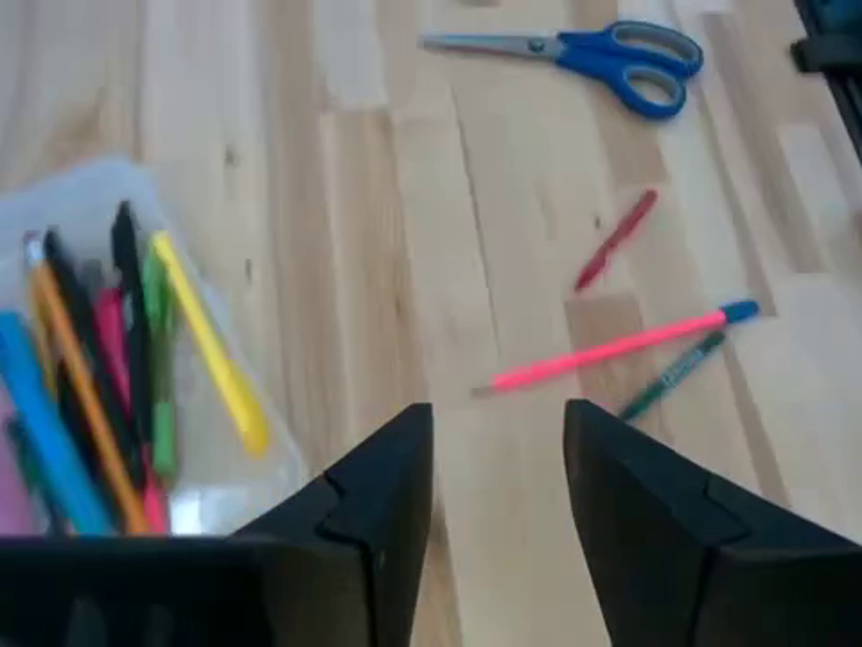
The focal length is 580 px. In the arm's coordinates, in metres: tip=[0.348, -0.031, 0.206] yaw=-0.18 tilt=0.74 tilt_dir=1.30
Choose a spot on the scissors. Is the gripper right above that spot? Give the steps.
Scissors: at (577, 51)
Going straight down, the gripper lands at: (438, 516)
Gap right in the image ≈ 0.092 m
Gap up in the image ≈ 0.302 m
Image right, in the arm's axes = (cos(yaw), sin(yaw)) = (cos(-0.18), sin(-0.18)) = (0.984, -0.179)
Image up, in the arm's axes = (-sin(yaw), cos(yaw)) = (0.179, 0.984)
Move = gap right × image right + gap up × image up = 0.092 × (0.984, -0.179) + 0.302 × (0.179, 0.984) = (0.145, 0.281) m
New position = tip + move = (0.348, -0.031) + (0.145, 0.281) = (0.493, 0.250) m
Distance to move = √(0.145² + 0.281²) = 0.316 m
Lined up (within 0.02 m)? 0.316 ≥ 0.02, so no
